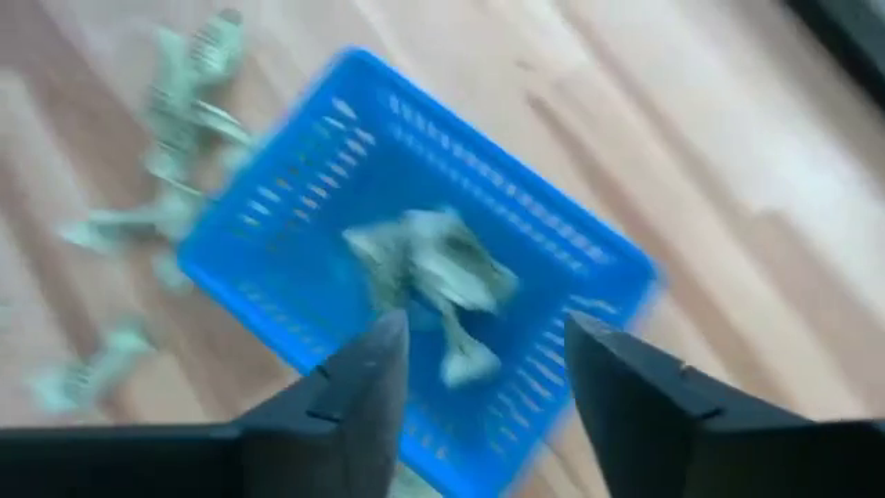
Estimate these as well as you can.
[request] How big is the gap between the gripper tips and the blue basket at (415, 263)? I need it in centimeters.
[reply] The gap is 9.4 centimeters.
